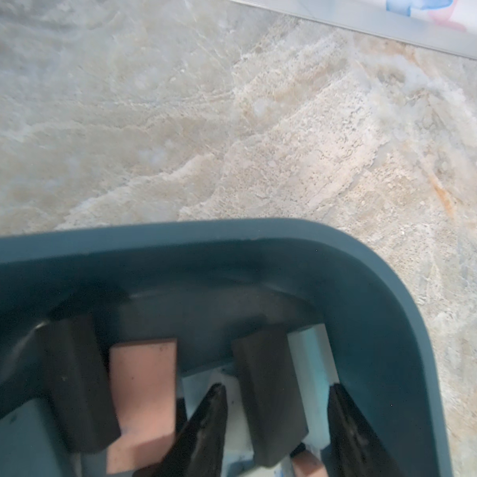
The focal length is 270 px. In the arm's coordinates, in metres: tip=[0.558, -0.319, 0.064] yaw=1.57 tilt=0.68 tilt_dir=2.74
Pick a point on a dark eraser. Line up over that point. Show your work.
Dark eraser: at (270, 421)
Going straight down, the gripper lands at: (268, 379)
Offset right in the picture ≈ 0.001 m
Offset up in the picture ≈ -0.016 m
Picture right, in the arm's axes = (cos(yaw), sin(yaw)) = (cos(1.57), sin(1.57)) = (0.001, 1.000)
Picture up, in the arm's axes = (-sin(yaw), cos(yaw)) = (-1.000, 0.001)
Move = offset right × picture right + offset up × picture up = 0.001 × (0.001, 1.000) + (-0.016) × (-1.000, 0.001) = (0.016, 0.001) m
New position = tip + move = (0.558, -0.319) + (0.016, 0.001) = (0.574, -0.318) m
Length of the move = √(0.016² + 0.001²) = 0.016 m
Lined up to begin with (within 0.02 m)? 0.016 < 0.02, so yes
